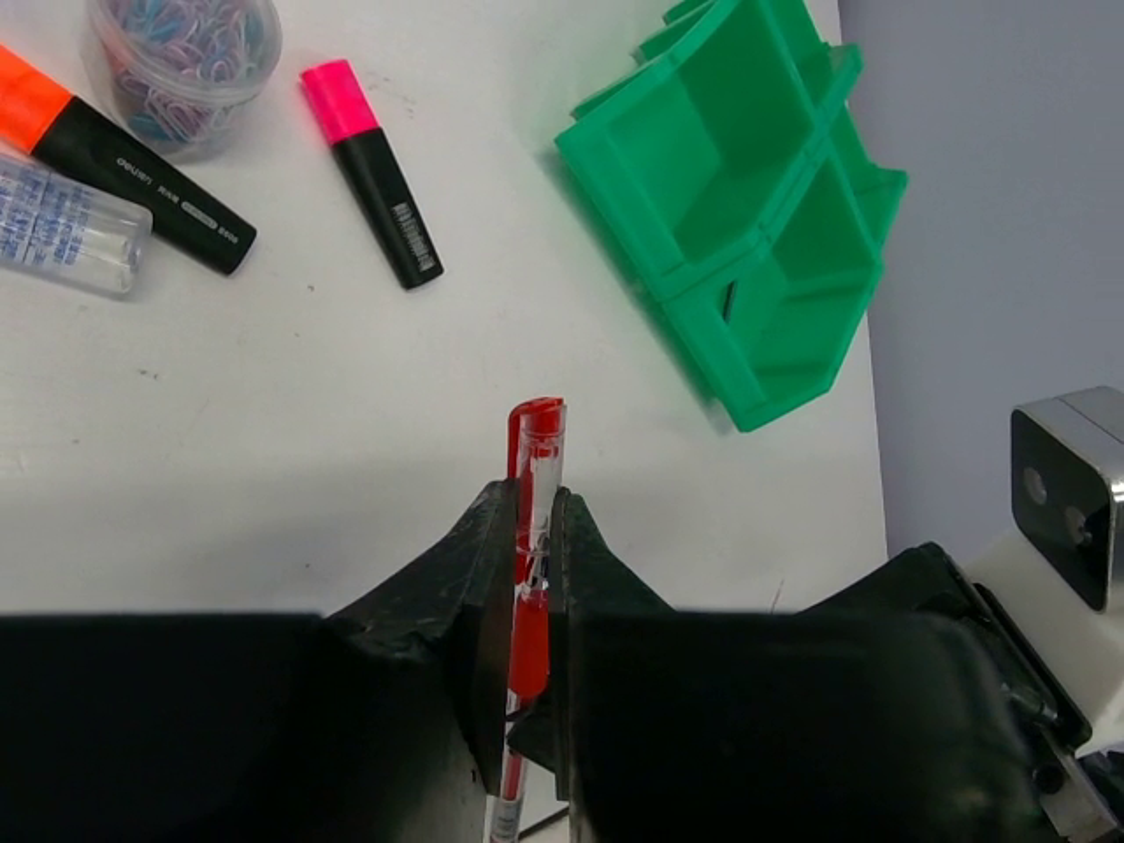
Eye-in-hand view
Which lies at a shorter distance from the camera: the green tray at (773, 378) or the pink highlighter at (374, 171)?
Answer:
pink highlighter
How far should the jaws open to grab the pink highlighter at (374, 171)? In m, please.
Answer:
0.024
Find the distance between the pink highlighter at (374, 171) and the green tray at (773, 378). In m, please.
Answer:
0.314
